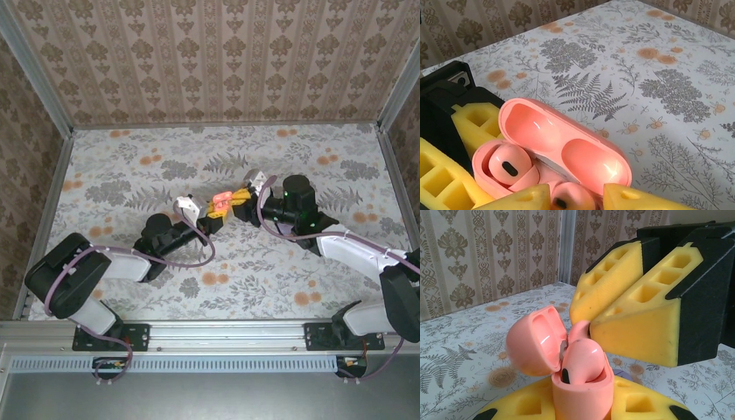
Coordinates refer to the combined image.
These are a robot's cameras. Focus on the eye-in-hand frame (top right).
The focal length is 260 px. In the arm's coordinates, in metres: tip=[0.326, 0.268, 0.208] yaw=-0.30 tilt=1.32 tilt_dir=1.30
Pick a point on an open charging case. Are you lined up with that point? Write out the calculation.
Open charging case: at (563, 141)
Where the gripper would land if lowered straight down: (577, 195)
Gap right in the image ~ -0.004 m
Gap up in the image ~ 0.017 m
Image right, in the arm's axes = (cos(yaw), sin(yaw)) = (cos(-0.30), sin(-0.30)) = (0.955, -0.296)
Image up, in the arm's axes = (-sin(yaw), cos(yaw)) = (0.296, 0.955)
Move = gap right * image right + gap up * image up = -0.004 * (0.955, -0.296) + 0.017 * (0.296, 0.955) = (0.001, 0.017) m
Target = tip + move = (0.326, 0.268) + (0.001, 0.017) = (0.327, 0.285) m
Length of the move = sqrt(0.001**2 + 0.017**2) = 0.017 m
Lined up (within 0.02 m)? 0.017 < 0.02, so yes
